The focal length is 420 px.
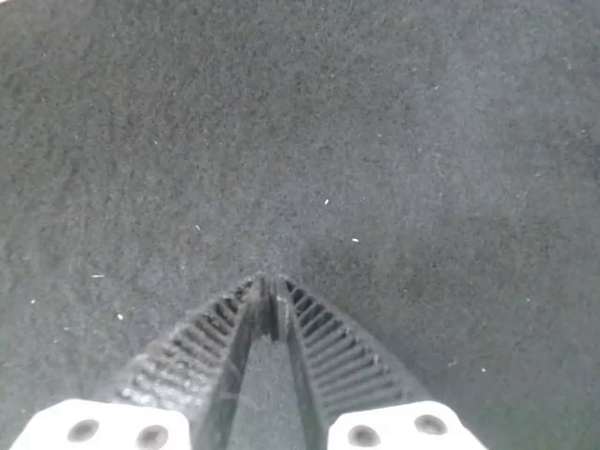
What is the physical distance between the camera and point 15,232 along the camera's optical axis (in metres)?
0.152

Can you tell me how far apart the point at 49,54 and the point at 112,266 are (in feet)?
0.269

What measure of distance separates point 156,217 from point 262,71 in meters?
0.062

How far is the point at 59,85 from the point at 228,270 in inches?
3.62

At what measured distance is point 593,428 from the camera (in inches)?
5.48

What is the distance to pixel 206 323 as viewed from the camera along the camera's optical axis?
0.105 meters

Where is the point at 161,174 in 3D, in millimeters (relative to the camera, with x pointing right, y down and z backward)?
(-47, -16, -149)

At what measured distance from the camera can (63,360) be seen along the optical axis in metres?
0.148

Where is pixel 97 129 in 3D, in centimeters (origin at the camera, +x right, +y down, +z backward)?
(-7.0, -3.2, -15.1)

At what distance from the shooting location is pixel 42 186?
0.152m

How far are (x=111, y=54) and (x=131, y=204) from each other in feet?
0.180

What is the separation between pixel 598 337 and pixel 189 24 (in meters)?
0.175

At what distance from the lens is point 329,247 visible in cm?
14.6

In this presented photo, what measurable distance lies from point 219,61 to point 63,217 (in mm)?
77

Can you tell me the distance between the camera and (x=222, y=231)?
0.146 metres

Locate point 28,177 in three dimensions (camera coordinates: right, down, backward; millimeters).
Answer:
(-96, -15, -154)

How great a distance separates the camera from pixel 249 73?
0.146m

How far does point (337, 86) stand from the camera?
14.6 centimetres
